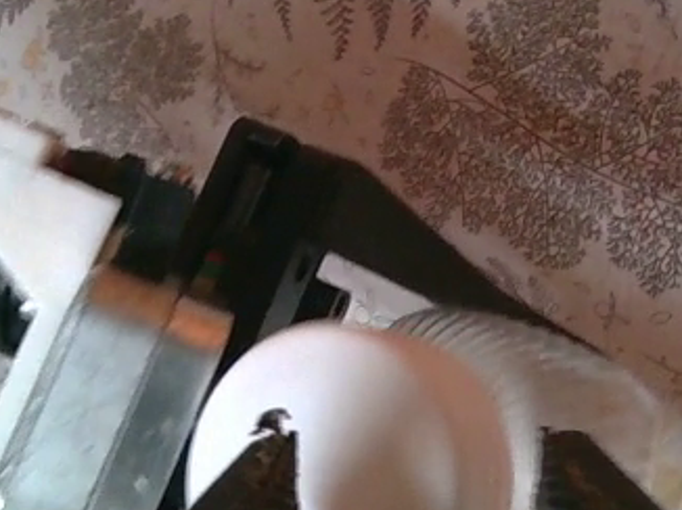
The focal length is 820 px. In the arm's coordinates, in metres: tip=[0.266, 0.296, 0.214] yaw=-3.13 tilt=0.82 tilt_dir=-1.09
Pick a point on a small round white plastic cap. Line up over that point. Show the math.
Small round white plastic cap: pixel (404, 446)
Spot straight below the gripper: (439, 470)
Gap right in the image ≈ -0.004 m
Gap up in the image ≈ 0.003 m
Image right, in the arm's axes = (cos(yaw), sin(yaw)) = (cos(-3.13), sin(-3.13)) = (-1.000, -0.012)
Image up, in the arm's axes = (-sin(yaw), cos(yaw)) = (0.012, -1.000)
Move = gap right × image right + gap up × image up = -0.004 × (-1.000, -0.012) + 0.003 × (0.012, -1.000) = (0.004, -0.003) m
Target = tip + move = (0.266, 0.296) + (0.004, -0.003) = (0.270, 0.293) m
Length of the move = √(0.004² + (-0.003)²) = 0.005 m
Lined up to begin with (within 0.02 m)? 0.005 < 0.02, so yes
